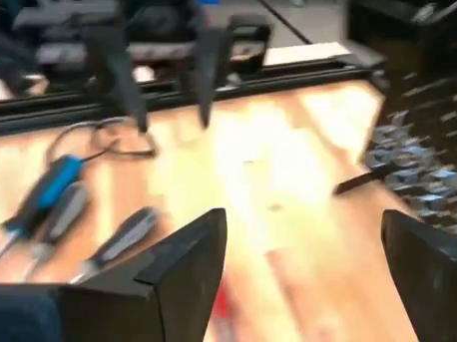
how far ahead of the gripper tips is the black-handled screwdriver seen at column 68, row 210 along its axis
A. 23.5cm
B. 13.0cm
A
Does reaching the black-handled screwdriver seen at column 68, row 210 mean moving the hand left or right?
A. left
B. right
A
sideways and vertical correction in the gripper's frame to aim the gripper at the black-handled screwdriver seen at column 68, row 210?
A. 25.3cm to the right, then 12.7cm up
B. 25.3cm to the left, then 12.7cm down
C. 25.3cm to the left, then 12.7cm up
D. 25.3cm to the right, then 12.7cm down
B
